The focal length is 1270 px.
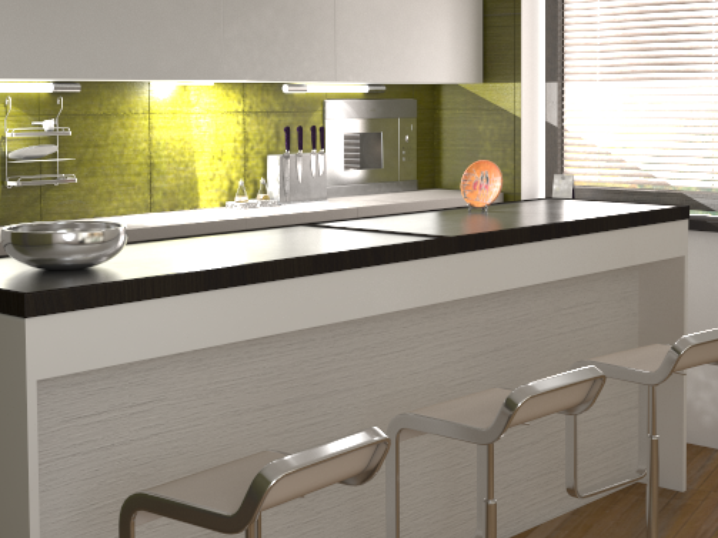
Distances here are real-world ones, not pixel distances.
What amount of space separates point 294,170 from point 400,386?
1.84 metres

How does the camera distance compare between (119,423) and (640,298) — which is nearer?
(119,423)

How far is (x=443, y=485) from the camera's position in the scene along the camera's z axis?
14.0ft

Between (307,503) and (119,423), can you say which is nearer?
(119,423)

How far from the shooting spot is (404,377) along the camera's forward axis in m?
4.07

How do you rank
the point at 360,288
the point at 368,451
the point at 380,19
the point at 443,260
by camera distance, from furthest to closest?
the point at 380,19, the point at 443,260, the point at 360,288, the point at 368,451

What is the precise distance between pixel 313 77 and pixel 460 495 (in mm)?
2005

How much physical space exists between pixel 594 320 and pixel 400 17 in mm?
1803

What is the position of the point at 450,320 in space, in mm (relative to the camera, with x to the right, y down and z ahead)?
(303, 169, 4213)

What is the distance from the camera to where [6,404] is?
9.47 ft

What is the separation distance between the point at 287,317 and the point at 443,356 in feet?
3.14

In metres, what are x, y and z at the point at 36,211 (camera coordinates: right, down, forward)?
(-1.24, -0.22, 4.88)

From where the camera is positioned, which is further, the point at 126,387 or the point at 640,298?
the point at 640,298

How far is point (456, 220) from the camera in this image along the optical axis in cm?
441

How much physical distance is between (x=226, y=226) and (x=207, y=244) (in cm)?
125

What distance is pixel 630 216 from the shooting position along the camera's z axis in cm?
459

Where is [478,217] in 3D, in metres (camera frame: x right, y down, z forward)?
(0.43, -0.18, 4.51)

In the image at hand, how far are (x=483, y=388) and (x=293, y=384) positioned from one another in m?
0.91

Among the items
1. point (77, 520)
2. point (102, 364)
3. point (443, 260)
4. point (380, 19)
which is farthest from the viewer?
point (380, 19)

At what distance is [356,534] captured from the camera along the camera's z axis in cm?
396

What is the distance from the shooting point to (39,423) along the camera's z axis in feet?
10.2

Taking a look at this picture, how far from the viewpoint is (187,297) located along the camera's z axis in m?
3.13

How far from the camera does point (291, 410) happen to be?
3711 mm
